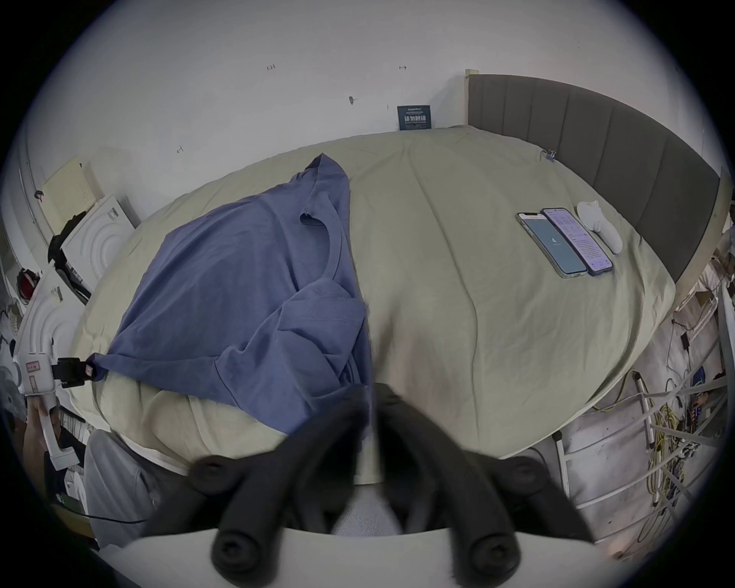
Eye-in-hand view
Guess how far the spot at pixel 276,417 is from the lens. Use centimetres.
14.7 centimetres
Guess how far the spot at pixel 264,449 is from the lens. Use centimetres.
14.4 centimetres
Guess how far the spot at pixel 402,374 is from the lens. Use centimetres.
18.1 centimetres
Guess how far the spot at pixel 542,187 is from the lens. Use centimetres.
35.3 centimetres
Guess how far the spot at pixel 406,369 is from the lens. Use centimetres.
18.4 centimetres
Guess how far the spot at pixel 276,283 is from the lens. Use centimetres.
26.6 centimetres
